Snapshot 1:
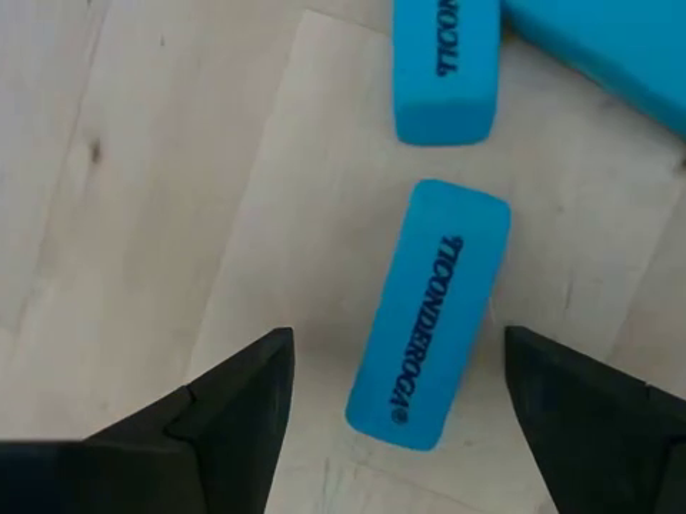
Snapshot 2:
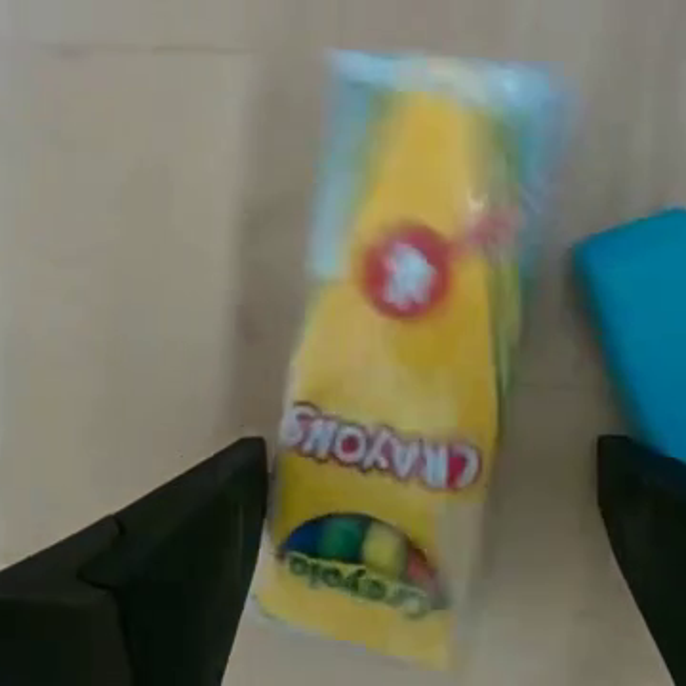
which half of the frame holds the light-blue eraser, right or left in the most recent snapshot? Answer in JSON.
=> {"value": "right"}
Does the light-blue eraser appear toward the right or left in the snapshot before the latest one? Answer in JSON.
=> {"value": "right"}
